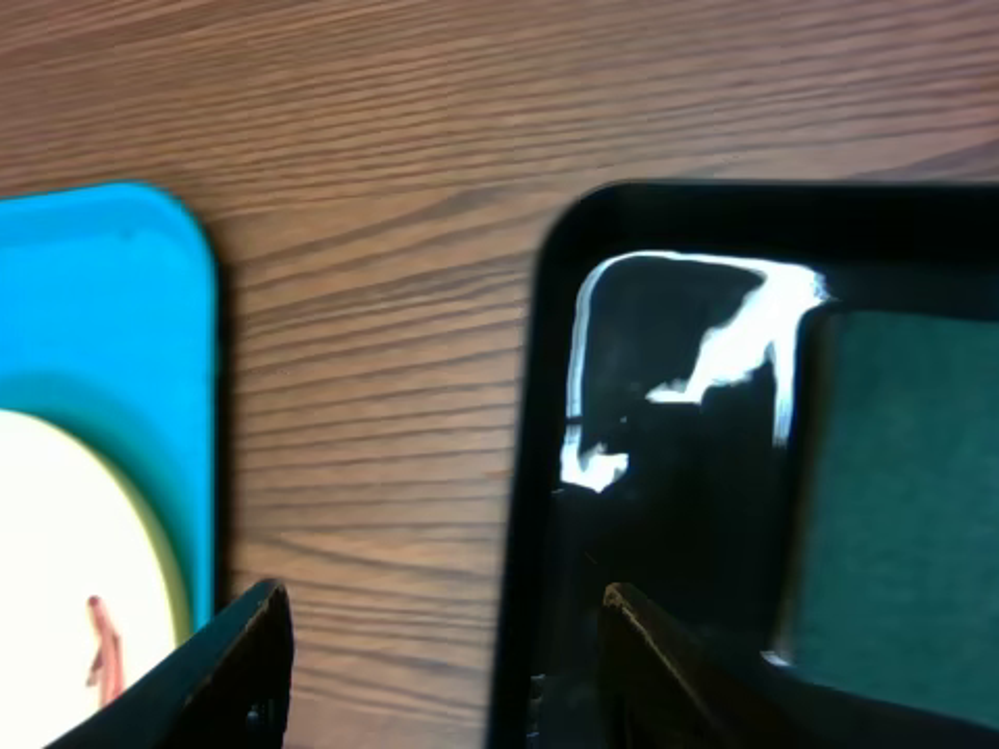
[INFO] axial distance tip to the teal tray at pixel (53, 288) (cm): 19.7
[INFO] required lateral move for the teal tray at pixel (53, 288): left
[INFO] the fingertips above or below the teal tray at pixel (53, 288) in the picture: below
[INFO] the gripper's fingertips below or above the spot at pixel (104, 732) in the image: above
